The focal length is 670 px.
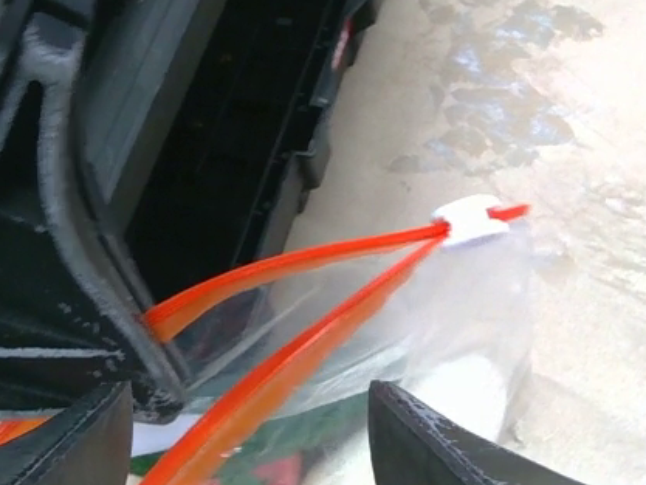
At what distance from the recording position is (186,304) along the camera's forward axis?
182 mm

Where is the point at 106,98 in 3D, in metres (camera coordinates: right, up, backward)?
(-0.100, 0.066, -0.299)

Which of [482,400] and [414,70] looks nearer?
[482,400]

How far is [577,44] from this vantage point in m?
0.461

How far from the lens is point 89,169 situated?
16.1 cm

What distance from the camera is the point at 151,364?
0.178 meters

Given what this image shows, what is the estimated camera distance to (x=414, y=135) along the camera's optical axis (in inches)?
17.98

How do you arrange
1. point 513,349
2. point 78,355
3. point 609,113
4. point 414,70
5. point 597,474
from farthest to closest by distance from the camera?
1. point 414,70
2. point 609,113
3. point 513,349
4. point 597,474
5. point 78,355

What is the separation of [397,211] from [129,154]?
21.9 centimetres

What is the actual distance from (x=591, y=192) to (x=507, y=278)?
75mm

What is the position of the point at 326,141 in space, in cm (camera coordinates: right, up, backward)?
(0.1, 5.5, -36.6)

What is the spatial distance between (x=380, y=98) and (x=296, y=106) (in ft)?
0.416

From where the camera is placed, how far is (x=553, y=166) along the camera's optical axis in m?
0.432

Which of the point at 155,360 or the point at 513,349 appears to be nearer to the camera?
the point at 155,360

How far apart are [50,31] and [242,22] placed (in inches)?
15.26

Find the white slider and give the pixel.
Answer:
(473, 222)

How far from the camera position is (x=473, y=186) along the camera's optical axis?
17.18 inches

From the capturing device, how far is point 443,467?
9.3cm
